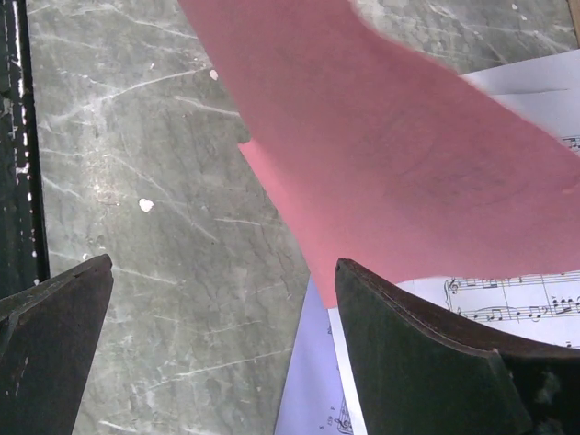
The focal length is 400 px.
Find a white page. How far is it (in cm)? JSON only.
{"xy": [565, 71], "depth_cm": 26.8}
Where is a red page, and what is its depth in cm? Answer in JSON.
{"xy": [419, 184], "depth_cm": 26.7}
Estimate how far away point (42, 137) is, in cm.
28.8
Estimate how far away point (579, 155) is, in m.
0.258
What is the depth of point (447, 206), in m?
0.263
